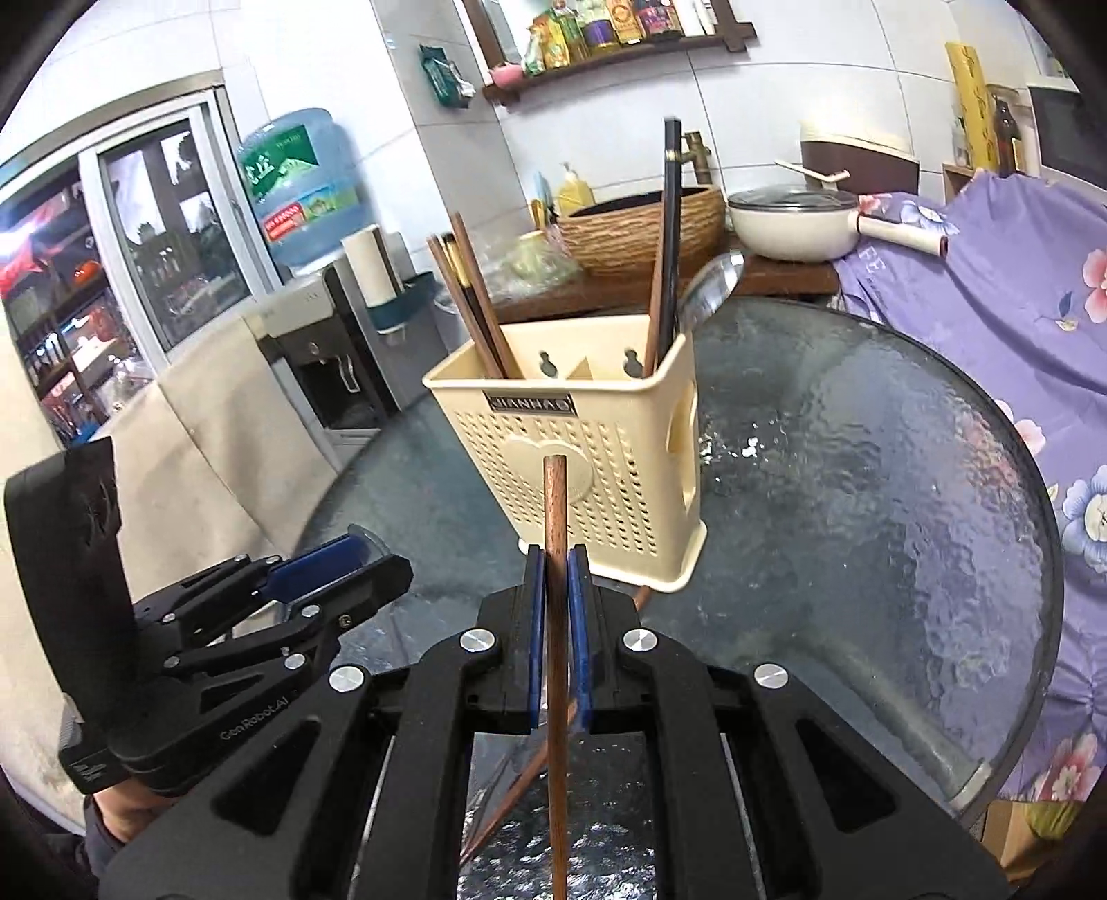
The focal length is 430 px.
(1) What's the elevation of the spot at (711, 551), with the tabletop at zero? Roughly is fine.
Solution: 0.00 m
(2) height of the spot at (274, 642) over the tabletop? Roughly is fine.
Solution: 0.16 m
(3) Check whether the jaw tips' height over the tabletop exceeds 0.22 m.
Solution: no
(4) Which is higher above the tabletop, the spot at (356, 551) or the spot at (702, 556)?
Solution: the spot at (356, 551)
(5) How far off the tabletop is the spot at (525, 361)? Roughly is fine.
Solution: 0.13 m
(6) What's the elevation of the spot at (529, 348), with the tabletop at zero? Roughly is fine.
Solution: 0.14 m
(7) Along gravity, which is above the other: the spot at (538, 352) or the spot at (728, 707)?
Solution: the spot at (728, 707)
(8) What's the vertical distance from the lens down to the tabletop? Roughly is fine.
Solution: 0.24 m
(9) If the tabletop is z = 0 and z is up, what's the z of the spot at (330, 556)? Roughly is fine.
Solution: 0.13 m
